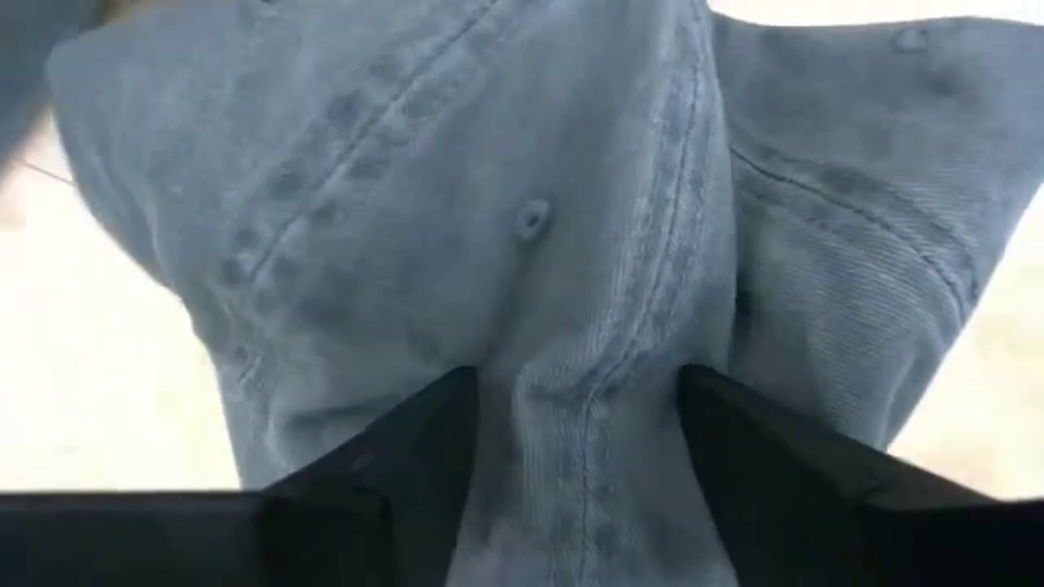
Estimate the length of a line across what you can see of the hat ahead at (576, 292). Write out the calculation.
Real span ~ 16.4 cm
Edges: (176, 292), (979, 292)
Span in the image = 979 - 176 = 803 px
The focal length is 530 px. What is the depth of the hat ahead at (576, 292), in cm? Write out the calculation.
Depth = focal length * real span / span in the image = 530 * 16.4 / 803 = 10.8 cm
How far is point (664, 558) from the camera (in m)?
0.102
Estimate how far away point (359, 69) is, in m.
0.111
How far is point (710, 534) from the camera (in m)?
0.105
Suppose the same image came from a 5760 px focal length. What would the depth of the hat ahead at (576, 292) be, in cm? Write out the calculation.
Depth = focal length * real span / span in the image = 5760 * 16.4 / 803 = 117.6 cm
